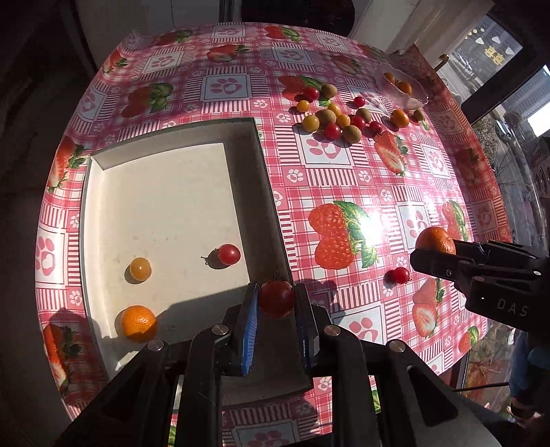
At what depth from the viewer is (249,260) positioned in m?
0.211

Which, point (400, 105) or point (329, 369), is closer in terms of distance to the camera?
point (329, 369)

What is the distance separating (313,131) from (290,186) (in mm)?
94

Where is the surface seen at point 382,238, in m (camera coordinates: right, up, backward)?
(0.135, -0.004, -0.248)

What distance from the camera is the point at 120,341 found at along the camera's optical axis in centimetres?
16.4

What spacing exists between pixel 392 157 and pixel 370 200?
0.102m

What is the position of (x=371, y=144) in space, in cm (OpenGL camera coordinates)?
(14.6, 13.9, -28.3)

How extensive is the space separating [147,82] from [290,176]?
0.309m

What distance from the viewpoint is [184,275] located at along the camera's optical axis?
196 millimetres

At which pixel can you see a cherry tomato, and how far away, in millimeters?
(276, 298), 111 millimeters

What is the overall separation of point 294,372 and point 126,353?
18.7 centimetres

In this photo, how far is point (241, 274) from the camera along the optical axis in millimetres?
207

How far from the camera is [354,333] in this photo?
21.4 cm

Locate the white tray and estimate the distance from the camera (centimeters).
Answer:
(189,206), 21.3 centimeters

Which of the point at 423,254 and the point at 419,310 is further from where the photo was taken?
the point at 419,310

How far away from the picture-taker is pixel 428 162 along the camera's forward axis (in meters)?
0.306

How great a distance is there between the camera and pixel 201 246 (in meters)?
0.206

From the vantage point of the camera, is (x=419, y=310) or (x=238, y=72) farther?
(x=238, y=72)

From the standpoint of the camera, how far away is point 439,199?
0.289 meters
